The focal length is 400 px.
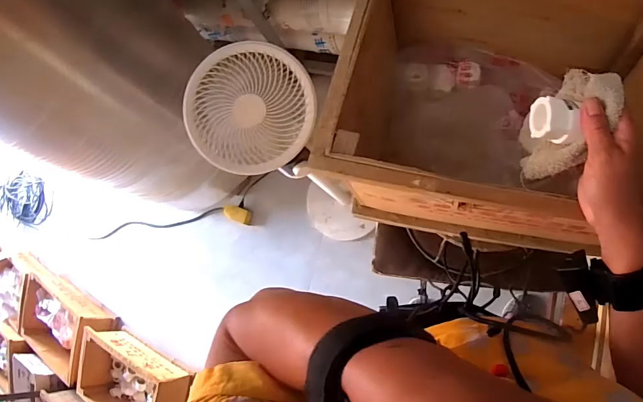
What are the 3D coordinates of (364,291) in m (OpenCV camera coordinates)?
(0.136, 0.305, 1.335)

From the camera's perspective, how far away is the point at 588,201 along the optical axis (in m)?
0.279

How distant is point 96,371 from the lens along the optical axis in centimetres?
128.0

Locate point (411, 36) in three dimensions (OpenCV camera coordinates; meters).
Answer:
(0.135, -0.257, 0.581)

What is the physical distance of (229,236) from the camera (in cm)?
147.2

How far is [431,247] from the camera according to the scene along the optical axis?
0.855 metres

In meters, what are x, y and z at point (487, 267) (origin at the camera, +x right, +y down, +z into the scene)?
(0.348, 0.149, 0.806)

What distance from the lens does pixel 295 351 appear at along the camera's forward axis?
0.710 ft

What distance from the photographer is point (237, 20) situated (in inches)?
48.15

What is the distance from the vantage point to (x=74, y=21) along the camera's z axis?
74.1cm

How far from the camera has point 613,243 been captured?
0.271m

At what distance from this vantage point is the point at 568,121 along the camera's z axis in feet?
0.938
